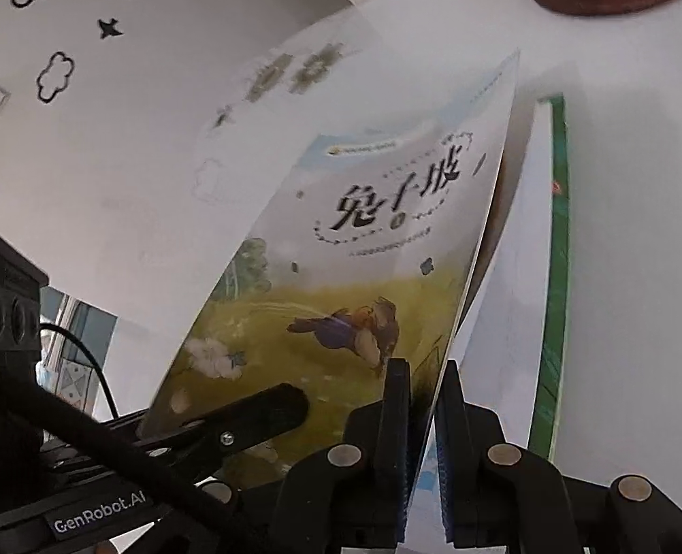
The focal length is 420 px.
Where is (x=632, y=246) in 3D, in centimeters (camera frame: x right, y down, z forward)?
(12.2, -1.2, 14.6)

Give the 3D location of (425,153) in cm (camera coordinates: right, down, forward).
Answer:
(4.6, -6.9, 22.2)

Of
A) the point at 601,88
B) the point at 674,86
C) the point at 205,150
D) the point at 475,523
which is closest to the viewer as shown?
the point at 475,523

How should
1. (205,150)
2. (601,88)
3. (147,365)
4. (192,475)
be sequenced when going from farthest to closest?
(205,150) > (147,365) > (601,88) > (192,475)

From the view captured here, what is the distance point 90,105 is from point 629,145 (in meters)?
1.494

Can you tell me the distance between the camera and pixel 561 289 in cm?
15.8

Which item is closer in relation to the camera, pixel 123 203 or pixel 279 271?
pixel 279 271

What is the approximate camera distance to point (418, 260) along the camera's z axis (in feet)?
0.605

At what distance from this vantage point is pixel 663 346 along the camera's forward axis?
0.124 meters

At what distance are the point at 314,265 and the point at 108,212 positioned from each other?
51.25 inches

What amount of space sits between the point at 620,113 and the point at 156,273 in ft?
1.656

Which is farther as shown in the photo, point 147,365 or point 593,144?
point 147,365

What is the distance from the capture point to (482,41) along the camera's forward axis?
0.265m

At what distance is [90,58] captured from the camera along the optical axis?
1.108 m

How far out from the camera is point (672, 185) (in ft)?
0.460

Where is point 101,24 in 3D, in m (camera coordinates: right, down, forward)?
(-0.894, -0.856, 1.104)

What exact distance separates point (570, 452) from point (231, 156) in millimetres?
457

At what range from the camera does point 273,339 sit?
0.196 metres

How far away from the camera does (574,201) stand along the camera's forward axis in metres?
0.172

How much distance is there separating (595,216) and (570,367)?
0.232ft

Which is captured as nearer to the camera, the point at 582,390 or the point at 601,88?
the point at 582,390

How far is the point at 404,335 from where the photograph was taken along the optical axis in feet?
0.555

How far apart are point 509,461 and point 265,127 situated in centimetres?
43.7
